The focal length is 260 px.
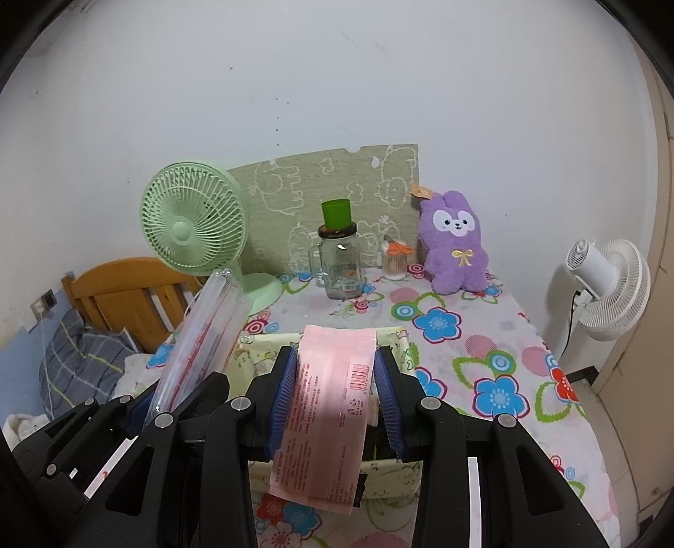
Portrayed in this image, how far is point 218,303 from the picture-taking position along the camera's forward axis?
13.4cm

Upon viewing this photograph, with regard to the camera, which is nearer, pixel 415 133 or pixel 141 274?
pixel 415 133

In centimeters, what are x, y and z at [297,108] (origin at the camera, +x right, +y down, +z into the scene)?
(-8.0, -38.4, 45.3)

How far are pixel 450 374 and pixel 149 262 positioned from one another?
2.633 feet

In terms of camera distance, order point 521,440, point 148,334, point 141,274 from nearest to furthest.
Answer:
point 521,440 → point 141,274 → point 148,334

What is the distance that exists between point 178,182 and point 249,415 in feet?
1.308

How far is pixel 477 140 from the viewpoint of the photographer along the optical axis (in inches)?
17.52

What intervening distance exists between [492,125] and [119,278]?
1.177 meters

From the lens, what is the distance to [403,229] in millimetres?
572

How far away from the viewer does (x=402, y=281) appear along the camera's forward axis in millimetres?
536

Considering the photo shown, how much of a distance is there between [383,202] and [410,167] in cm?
10.0

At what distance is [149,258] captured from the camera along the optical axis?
0.638m

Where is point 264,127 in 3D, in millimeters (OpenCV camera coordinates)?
(-155, -356, 476)

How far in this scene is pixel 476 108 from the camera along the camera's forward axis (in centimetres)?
40.7

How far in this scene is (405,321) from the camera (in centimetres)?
42.4

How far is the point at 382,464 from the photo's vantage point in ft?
0.465

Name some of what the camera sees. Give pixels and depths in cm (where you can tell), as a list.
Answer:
- glass mug jar (339, 266)
- bunny (457, 243): 44.8 cm
- cotton-swab jar (395, 264): 52.8 cm
- pale yellow fabric box (400, 342): 25.0 cm
- green cup (335, 213): 43.7 cm
- white fan (607, 278)

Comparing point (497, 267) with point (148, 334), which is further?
point (148, 334)
